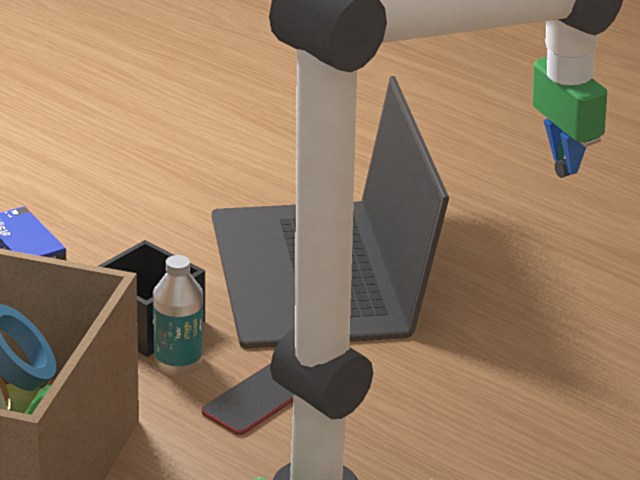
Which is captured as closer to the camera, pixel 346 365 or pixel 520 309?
pixel 346 365

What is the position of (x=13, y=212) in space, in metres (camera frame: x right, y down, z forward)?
(-0.433, -0.039, 2.451)

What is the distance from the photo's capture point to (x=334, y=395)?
6.246 ft

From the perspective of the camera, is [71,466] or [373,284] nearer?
[71,466]

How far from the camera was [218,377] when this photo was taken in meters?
2.255

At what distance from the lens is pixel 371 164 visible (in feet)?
8.482

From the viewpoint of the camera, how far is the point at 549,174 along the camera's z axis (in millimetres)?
2744

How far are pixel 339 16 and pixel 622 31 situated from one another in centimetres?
166.3

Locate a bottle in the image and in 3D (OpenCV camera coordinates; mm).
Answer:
[178, 320], at (-180, 102, 2208)

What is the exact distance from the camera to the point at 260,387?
7.306 feet

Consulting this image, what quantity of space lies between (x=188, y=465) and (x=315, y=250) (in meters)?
0.416

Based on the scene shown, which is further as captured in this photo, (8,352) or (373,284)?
(373,284)

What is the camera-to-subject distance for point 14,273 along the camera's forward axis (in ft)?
6.855

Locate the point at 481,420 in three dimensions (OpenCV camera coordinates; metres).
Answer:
(0.205, 0.229, 2.200)

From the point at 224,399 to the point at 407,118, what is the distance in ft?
1.623

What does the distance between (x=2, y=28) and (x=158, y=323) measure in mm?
1079

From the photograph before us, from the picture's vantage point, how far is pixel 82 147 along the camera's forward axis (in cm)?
275.7

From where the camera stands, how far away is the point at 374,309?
238.1cm
